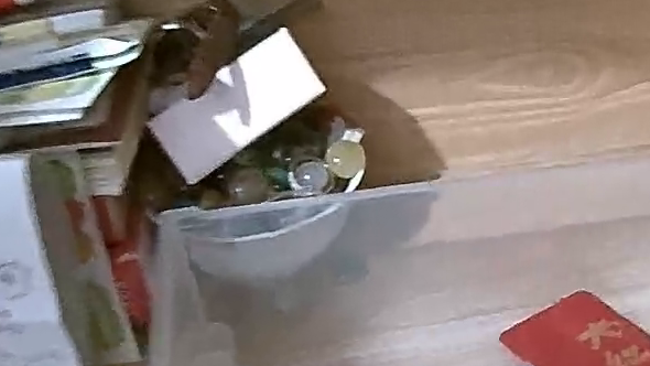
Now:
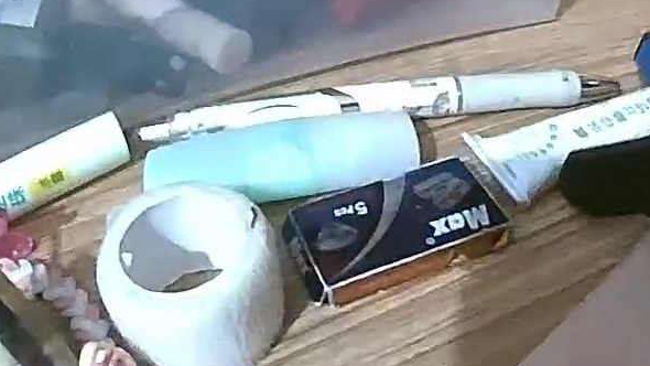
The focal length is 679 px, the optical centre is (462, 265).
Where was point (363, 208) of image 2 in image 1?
out of view
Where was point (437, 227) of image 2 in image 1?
out of view
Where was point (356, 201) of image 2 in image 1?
out of view
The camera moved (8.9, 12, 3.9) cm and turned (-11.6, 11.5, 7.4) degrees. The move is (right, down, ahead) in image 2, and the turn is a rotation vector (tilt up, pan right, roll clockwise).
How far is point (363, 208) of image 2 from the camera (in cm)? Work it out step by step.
In image 1: out of view, so can't triangulate
Depth by eye ≈ 16.2 cm
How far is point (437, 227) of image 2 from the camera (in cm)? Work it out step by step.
In image 1: out of view, so can't triangulate
Depth by eye ≈ 16.1 cm
